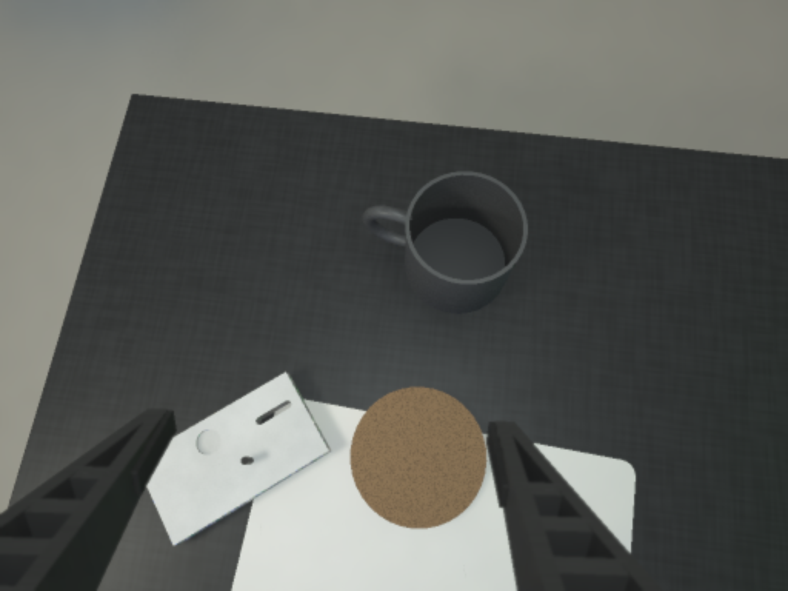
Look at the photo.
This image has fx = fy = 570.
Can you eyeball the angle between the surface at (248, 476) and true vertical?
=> ~90 deg
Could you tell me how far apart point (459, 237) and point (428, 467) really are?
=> ~19.0 centimetres
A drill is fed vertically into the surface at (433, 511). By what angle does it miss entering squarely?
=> ~0 deg
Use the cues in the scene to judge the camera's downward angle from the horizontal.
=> ~73 deg
